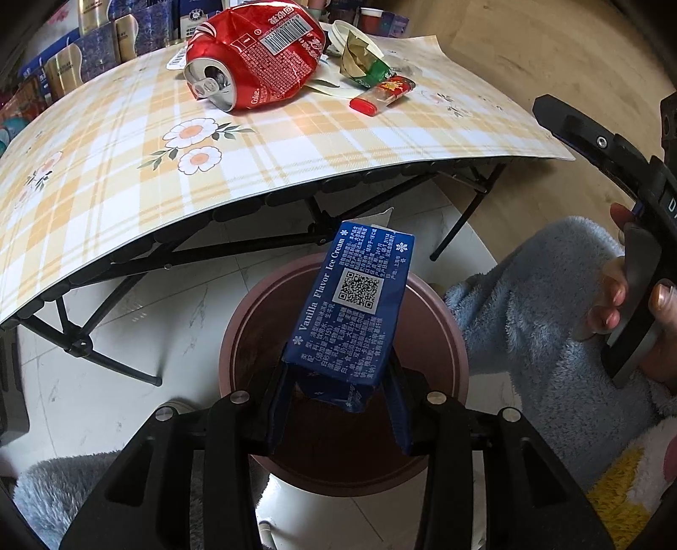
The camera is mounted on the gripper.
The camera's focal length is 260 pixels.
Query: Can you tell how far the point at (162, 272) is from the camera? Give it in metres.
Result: 0.58 m
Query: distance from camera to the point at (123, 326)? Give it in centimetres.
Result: 49 cm
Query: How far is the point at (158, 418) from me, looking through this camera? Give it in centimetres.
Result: 6 cm
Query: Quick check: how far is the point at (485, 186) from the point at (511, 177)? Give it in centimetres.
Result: 30 cm
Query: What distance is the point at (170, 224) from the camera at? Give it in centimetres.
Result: 10 cm
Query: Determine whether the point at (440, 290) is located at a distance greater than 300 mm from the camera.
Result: Yep
